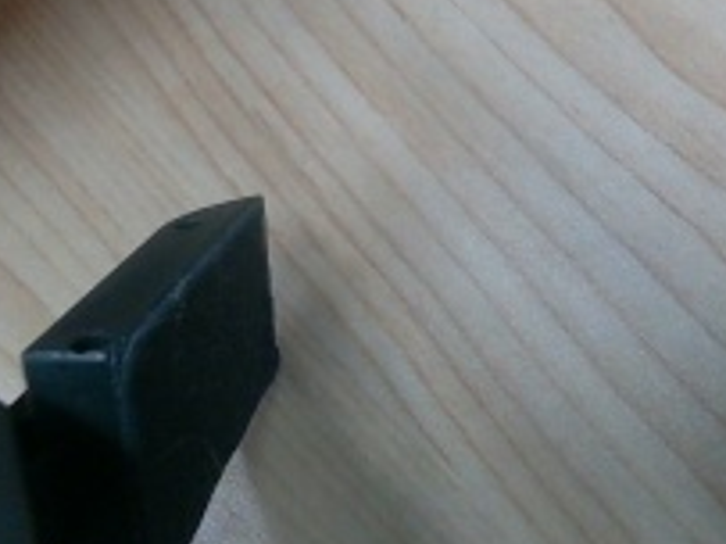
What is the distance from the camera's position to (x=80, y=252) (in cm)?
12.1

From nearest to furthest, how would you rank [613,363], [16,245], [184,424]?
[184,424] < [613,363] < [16,245]

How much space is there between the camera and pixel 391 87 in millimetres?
125

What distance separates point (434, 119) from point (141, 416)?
0.235 ft

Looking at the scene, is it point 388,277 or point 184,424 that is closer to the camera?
point 184,424

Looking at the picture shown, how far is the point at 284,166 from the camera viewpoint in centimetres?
12.2

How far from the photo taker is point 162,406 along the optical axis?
6.9 centimetres

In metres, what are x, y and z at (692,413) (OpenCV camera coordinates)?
(0.043, 0.019, 0.098)

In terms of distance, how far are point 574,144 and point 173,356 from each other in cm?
7.1

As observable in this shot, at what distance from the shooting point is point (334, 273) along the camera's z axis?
0.372ft

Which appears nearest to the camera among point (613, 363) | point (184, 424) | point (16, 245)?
point (184, 424)

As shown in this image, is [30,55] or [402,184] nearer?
[402,184]

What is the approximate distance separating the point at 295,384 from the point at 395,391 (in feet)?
0.044

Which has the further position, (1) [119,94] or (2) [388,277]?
(1) [119,94]

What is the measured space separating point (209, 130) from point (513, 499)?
0.238ft

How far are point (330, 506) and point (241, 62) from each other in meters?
0.073

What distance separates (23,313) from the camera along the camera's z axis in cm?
11.9

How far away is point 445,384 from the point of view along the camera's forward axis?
10.5 cm

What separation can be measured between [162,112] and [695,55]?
0.087m

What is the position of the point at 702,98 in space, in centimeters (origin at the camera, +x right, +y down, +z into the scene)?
(5.4, -2.7, 11.6)

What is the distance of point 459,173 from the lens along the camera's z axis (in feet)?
0.383

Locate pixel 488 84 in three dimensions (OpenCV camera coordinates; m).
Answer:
(0.020, -0.030, 0.123)

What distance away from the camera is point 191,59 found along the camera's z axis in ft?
0.437
